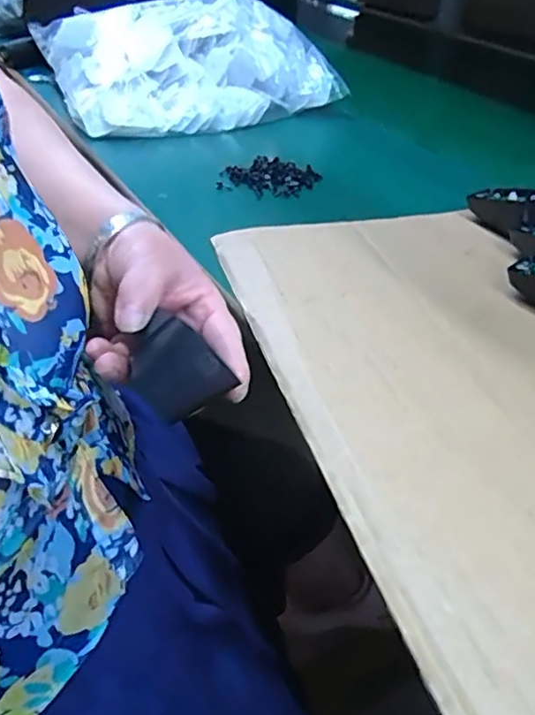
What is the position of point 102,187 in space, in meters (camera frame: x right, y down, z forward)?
(-0.109, -0.112, 0.401)

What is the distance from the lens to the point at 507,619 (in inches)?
10.18

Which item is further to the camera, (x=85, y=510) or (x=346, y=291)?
(x=346, y=291)

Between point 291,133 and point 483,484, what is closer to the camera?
point 483,484

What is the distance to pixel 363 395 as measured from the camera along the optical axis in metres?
0.369

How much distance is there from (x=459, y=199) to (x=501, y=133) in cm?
66.7

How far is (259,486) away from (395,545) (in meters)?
0.422

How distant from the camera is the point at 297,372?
15.16 inches

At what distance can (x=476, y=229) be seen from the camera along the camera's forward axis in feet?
1.761

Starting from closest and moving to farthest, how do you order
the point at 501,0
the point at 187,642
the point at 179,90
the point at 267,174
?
the point at 187,642
the point at 267,174
the point at 179,90
the point at 501,0

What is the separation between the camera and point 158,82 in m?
0.717

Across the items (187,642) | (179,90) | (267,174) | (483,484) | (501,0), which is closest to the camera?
(483,484)

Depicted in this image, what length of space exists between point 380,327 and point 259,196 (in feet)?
0.796

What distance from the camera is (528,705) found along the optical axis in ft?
0.747

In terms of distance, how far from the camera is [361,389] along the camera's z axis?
373 mm

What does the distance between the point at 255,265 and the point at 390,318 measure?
11.4 cm

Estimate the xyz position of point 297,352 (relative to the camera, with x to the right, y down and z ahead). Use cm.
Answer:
(2.0, -0.3, 39.9)

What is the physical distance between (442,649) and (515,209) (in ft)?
1.308

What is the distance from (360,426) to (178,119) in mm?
491

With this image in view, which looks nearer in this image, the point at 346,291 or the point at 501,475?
the point at 501,475

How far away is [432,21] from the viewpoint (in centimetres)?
127.2

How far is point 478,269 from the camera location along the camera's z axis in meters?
0.490

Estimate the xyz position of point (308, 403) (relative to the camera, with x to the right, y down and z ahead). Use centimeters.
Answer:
(2.5, 2.8, 36.4)
